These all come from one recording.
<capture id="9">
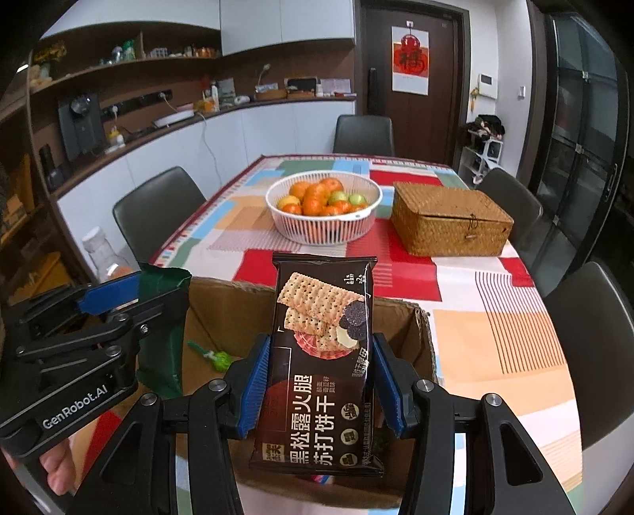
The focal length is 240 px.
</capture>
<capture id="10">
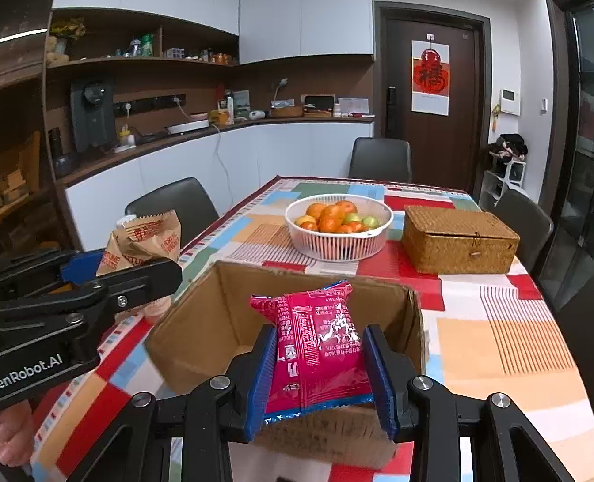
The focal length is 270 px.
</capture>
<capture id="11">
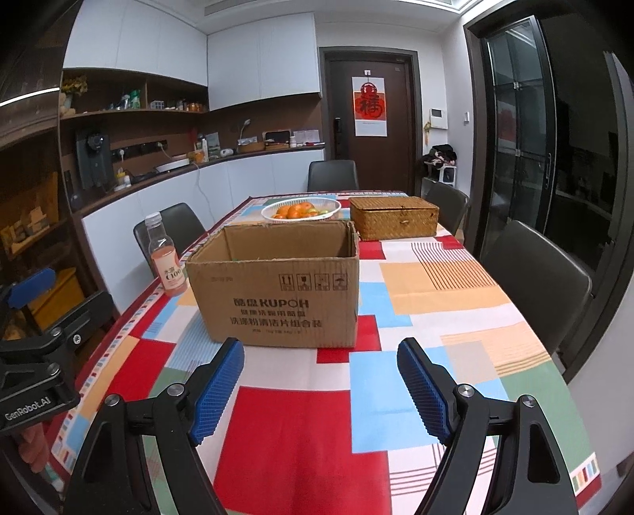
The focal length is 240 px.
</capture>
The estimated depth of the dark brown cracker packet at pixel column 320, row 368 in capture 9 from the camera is 11 cm.
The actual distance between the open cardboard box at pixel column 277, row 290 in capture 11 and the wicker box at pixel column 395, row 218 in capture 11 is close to 47 cm.
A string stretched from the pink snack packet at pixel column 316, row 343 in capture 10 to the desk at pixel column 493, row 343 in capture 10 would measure 40 cm.
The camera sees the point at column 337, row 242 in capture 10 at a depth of 54 cm.
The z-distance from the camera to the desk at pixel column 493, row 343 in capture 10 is 33 cm.
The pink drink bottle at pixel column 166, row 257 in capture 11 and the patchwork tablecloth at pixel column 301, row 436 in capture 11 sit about 44 cm from each other.
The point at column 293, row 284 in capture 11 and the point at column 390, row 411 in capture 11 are 20 cm apart.
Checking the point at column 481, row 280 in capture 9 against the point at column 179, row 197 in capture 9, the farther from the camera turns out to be the point at column 179, row 197 in capture 9.
